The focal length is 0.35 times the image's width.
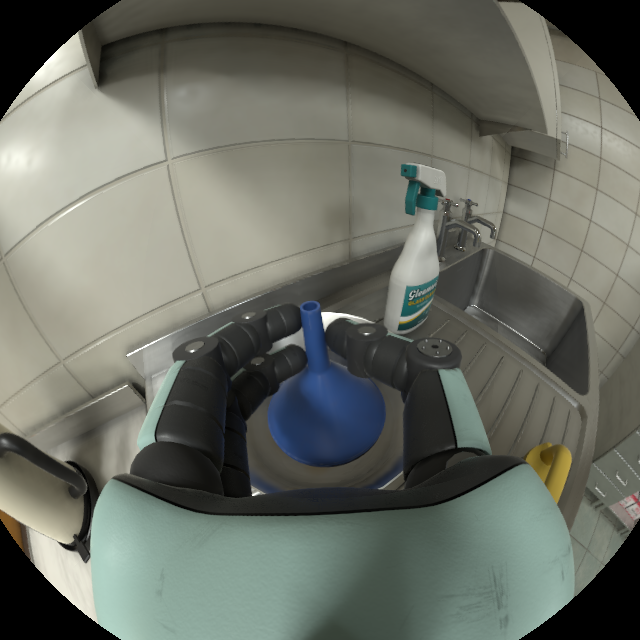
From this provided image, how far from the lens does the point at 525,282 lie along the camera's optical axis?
0.631 meters

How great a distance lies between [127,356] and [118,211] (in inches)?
8.66

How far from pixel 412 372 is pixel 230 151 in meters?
0.332

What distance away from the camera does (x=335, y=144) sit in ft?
1.012

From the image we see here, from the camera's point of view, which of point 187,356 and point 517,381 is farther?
point 517,381

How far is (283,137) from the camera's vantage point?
0.852 ft

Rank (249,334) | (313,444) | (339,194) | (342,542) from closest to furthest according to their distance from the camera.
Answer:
(342,542)
(249,334)
(313,444)
(339,194)

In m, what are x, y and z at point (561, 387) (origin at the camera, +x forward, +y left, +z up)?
(0.228, -0.436, -0.122)

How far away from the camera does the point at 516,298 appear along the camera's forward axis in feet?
2.257

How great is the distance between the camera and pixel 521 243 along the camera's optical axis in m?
1.000

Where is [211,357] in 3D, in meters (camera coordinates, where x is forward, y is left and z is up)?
(0.086, 0.045, -0.015)

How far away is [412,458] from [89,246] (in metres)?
0.378

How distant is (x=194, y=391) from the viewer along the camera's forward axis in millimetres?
61

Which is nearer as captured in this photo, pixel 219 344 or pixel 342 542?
pixel 342 542

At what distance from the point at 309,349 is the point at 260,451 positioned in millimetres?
145

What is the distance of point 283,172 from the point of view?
11.57 inches

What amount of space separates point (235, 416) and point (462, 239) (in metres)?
0.834

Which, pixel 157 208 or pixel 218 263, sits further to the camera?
pixel 218 263

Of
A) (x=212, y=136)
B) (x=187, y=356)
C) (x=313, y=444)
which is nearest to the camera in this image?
(x=187, y=356)

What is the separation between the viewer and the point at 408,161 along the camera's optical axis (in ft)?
1.355

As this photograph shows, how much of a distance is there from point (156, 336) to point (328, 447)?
0.316m

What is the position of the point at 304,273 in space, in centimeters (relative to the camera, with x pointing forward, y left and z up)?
(42.3, 2.9, 8.8)

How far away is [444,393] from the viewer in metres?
0.066
